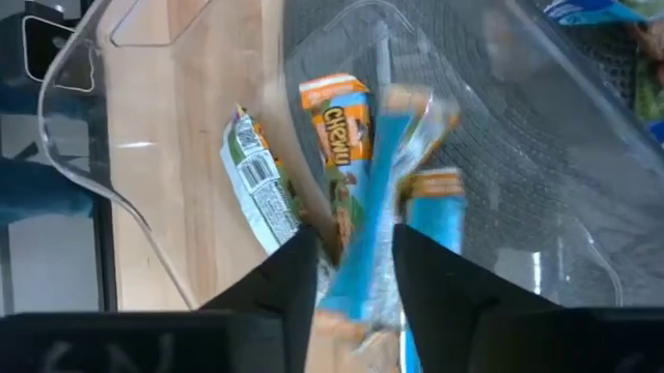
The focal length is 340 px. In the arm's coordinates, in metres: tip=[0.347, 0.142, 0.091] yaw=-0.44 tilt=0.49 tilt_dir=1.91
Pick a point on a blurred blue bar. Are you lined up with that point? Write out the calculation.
Blurred blue bar: at (375, 207)
Going straight down, the gripper lands at: (402, 216)
Offset right in the image ≈ -0.011 m
Offset up in the image ≈ 0.006 m
Image right, in the arm's axes = (cos(yaw), sin(yaw)) = (cos(-0.44), sin(-0.44)) = (0.905, -0.426)
Image up, in the arm's axes = (-sin(yaw), cos(yaw)) = (0.426, 0.905)
Move = offset right × image right + offset up × image up = -0.011 × (0.905, -0.426) + 0.006 × (0.426, 0.905) = (-0.007, 0.010) m
Goal = tip + move = (0.347, 0.142) + (-0.007, 0.010) = (0.340, 0.152) m
Distance to move = √((-0.007)² + 0.010²) = 0.012 m
Lined up (within 0.02 m)? 0.012 < 0.02, so yes
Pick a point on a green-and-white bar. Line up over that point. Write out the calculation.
Green-and-white bar: at (259, 181)
Going straight down, the gripper lands at: (402, 216)
Offset right in the image ≈ -0.080 m
Offset up in the image ≈ 0.019 m
Image right, in the arm's axes = (cos(yaw), sin(yaw)) = (cos(-0.44), sin(-0.44)) = (0.905, -0.426)
Image up, in the arm's axes = (-sin(yaw), cos(yaw)) = (0.426, 0.905)
Move = offset right × image right + offset up × image up = -0.080 × (0.905, -0.426) + 0.019 × (0.426, 0.905) = (-0.064, 0.051) m
Goal = tip + move = (0.347, 0.142) + (-0.064, 0.051) = (0.283, 0.193) m
Distance to move = √((-0.064)² + 0.051²) = 0.082 m
Lined up before moving (within 0.02 m)? 0.082 ≥ 0.02, so no
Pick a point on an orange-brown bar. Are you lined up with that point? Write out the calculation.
Orange-brown bar: at (335, 131)
Going straight down, the gripper lands at: (402, 216)
Offset right in the image ≈ -0.036 m
Offset up in the image ≈ 0.048 m
Image right, in the arm's axes = (cos(yaw), sin(yaw)) = (cos(-0.44), sin(-0.44)) = (0.905, -0.426)
Image up, in the arm's axes = (-sin(yaw), cos(yaw)) = (0.426, 0.905)
Move = offset right × image right + offset up × image up = -0.036 × (0.905, -0.426) + 0.048 × (0.426, 0.905) = (-0.012, 0.059) m
Goal = tip + move = (0.347, 0.142) + (-0.012, 0.059) = (0.335, 0.201) m
Distance to move = √((-0.012)² + 0.059²) = 0.060 m
Lined up (within 0.02 m)? 0.060 ≥ 0.02, so no
